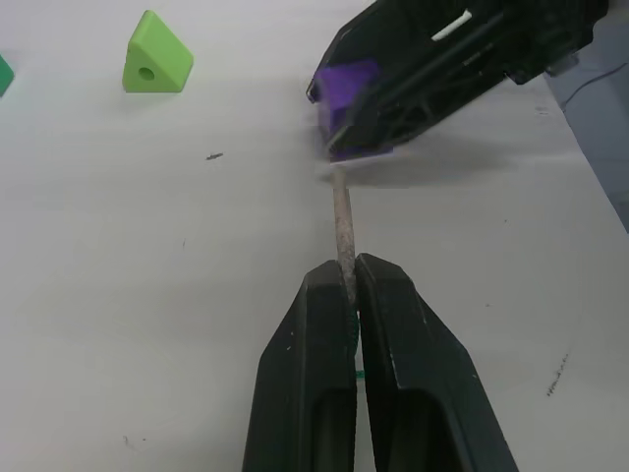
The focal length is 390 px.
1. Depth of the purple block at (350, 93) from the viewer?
14.6 centimetres
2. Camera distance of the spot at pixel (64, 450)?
10.3 centimetres
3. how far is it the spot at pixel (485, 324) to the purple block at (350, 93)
9.4 centimetres
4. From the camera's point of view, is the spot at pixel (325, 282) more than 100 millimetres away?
No
